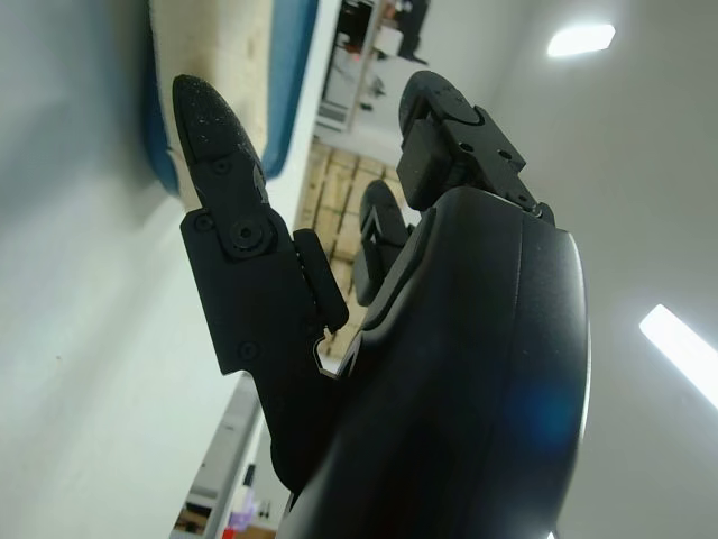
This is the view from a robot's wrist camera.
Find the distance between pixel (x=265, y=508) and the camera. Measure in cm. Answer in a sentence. From the viewpoint of this photo, pixel (x=265, y=508) is 324.9 centimetres away.
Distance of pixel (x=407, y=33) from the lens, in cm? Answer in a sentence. From where the picture was taken, pixel (x=407, y=33) is about 355.2 centimetres away.
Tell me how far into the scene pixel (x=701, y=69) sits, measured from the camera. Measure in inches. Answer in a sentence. The depth of pixel (x=701, y=69) is 83.0 inches.
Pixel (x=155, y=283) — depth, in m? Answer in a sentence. Pixel (x=155, y=283) sits 0.179 metres from the camera.
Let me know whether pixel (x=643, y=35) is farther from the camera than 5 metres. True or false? false
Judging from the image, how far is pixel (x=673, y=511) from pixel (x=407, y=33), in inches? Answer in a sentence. The distance of pixel (x=673, y=511) from pixel (x=407, y=33) is about 176.5 inches.
